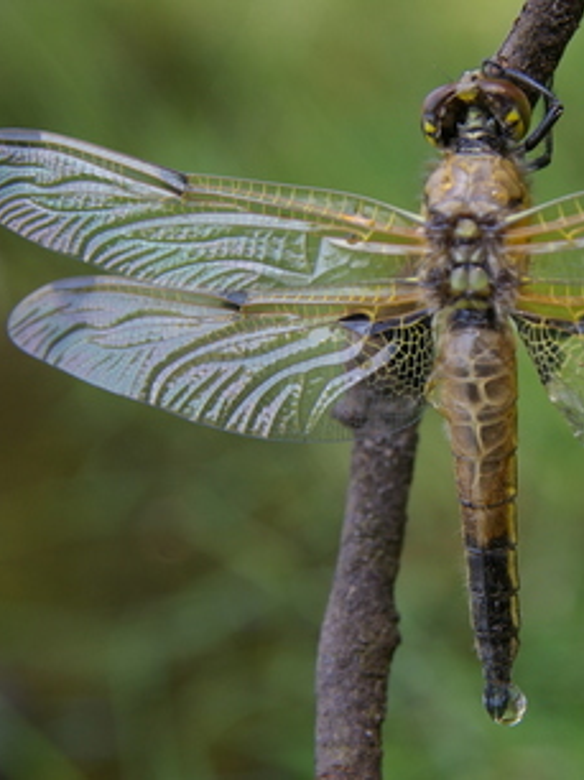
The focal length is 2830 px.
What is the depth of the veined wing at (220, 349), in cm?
20.9
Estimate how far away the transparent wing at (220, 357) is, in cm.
20.9
